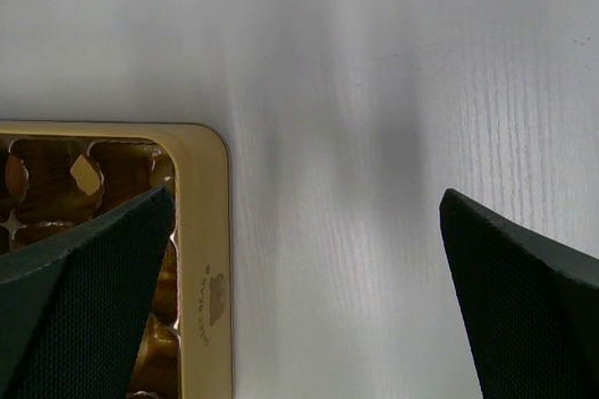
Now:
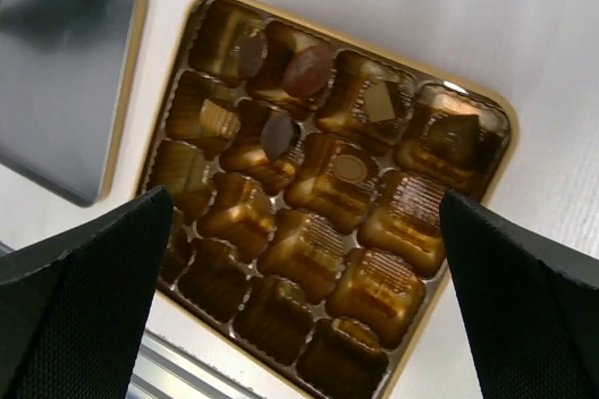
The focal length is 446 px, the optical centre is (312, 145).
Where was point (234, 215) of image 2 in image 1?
hidden
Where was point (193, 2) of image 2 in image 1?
out of view
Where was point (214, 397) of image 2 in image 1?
out of view
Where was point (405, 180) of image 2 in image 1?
hidden
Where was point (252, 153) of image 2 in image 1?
hidden
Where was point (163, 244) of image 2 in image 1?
on the gripper
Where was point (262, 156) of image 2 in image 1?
hidden
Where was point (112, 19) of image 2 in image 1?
out of view
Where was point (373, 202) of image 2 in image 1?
hidden
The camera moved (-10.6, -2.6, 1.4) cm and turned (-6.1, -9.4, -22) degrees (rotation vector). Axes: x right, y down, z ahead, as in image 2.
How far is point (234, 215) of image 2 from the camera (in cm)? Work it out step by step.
Same point in image 1: hidden, so can't triangulate
Depth by eye ≈ 27.9 cm
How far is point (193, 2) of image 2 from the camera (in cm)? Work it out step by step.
Same point in image 1: out of view, so can't triangulate
Depth by eye ≈ 23.8 cm
